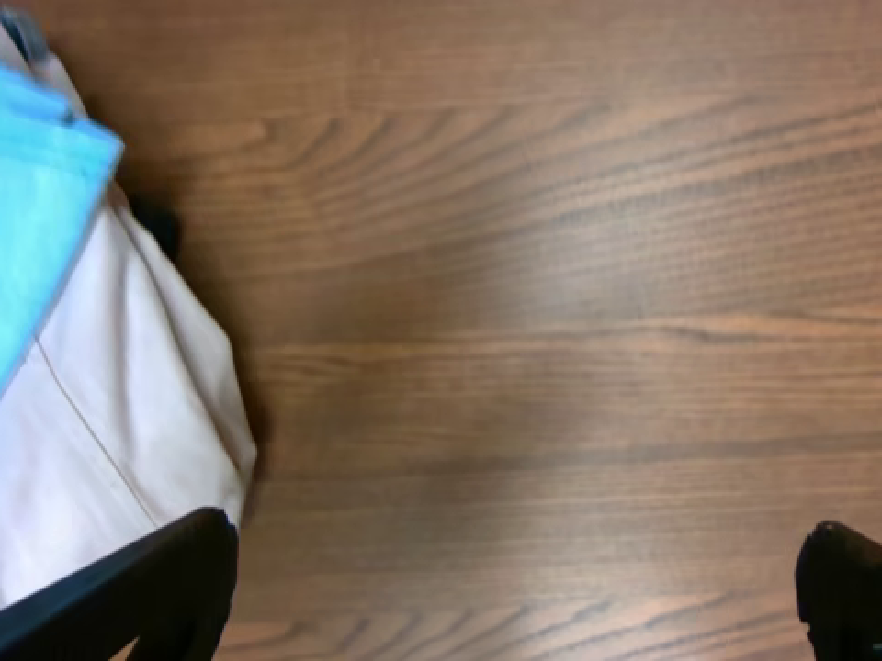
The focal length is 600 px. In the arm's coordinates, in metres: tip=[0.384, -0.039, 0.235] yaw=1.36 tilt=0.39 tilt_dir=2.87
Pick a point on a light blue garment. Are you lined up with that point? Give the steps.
Light blue garment: pixel (24, 158)
Spot straight below the gripper: (508, 363)
Offset right in the picture: about -0.179 m
Offset up in the picture: about 0.086 m
Picture right, in the arm's axes = (cos(yaw), sin(yaw)) = (cos(1.36), sin(1.36)) = (0.209, 0.978)
Picture up, in the arm's axes = (-sin(yaw), cos(yaw)) = (-0.978, 0.209)
Move = offset right * picture right + offset up * picture up = -0.179 * (0.209, 0.978) + 0.086 * (-0.978, 0.209) = (-0.122, -0.157) m
Target = tip + move = (0.384, -0.039) + (-0.122, -0.157) = (0.262, -0.196) m
Distance to move = sqrt((-0.122)^2 + (-0.157)^2) = 0.199 m
Lined up (within 0.02 m)? 0.199 >= 0.02, so no
